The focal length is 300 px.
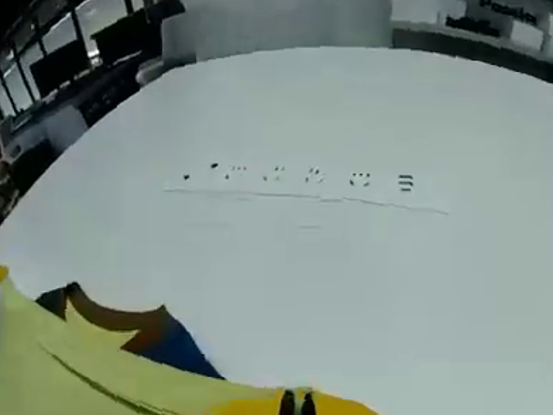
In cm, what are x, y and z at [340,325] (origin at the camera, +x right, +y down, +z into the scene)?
(3.9, 7.1, 16.7)

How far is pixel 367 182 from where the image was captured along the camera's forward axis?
261 millimetres

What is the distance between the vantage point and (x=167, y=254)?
0.241 m

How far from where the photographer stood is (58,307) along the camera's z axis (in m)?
0.215

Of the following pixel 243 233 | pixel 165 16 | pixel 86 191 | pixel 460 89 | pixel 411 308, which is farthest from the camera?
pixel 165 16

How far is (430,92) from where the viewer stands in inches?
16.09

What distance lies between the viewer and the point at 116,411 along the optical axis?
132mm

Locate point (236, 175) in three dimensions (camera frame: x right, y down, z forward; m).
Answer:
(-0.041, -0.033, 0.306)

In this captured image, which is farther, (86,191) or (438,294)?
(86,191)

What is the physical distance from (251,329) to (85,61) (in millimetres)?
3165

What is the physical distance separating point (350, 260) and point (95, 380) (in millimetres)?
199

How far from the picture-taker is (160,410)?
0.418 feet

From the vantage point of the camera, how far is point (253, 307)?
18.9 centimetres

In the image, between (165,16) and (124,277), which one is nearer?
(124,277)

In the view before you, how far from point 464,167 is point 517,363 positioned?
0.658ft

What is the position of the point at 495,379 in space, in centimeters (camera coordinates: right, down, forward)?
(12.7, 9.3, 11.5)

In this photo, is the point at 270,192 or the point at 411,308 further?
the point at 270,192

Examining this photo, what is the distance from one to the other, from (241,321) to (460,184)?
0.226m

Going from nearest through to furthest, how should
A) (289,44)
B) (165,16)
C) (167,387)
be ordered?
(167,387)
(289,44)
(165,16)

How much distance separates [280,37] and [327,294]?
85.6 cm

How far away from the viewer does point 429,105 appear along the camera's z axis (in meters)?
0.372

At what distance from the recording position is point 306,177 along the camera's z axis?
28.2cm

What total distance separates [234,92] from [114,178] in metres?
0.264
